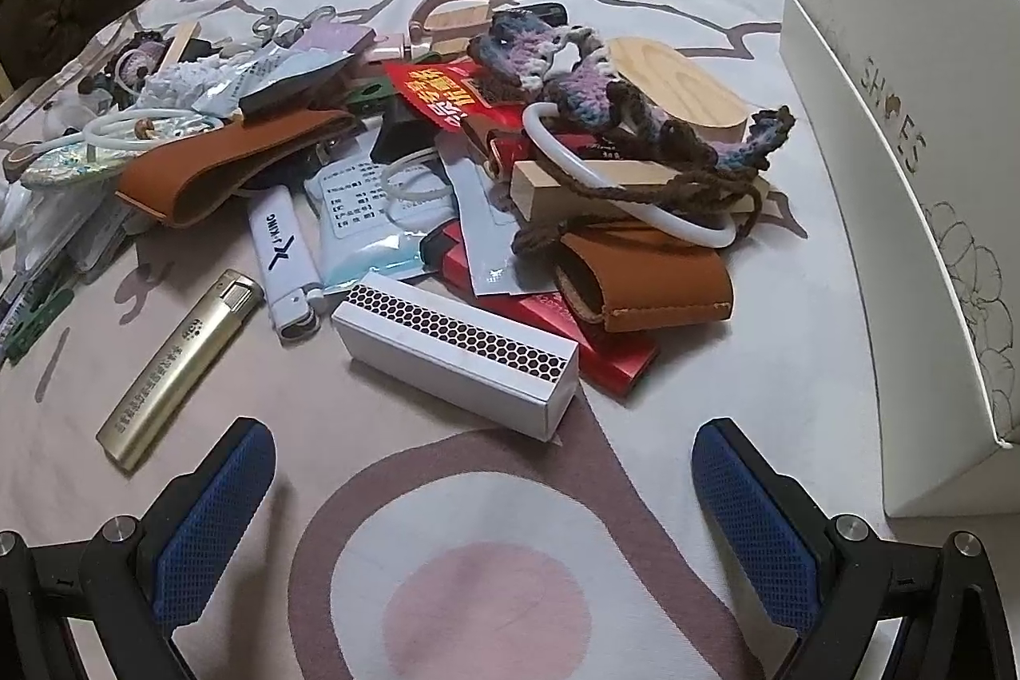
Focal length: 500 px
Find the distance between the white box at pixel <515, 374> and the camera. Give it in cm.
11.1 cm
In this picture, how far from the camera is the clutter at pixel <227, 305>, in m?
0.155 m
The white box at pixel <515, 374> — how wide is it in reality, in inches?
1.0 in
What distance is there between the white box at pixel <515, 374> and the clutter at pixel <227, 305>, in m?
0.107 m
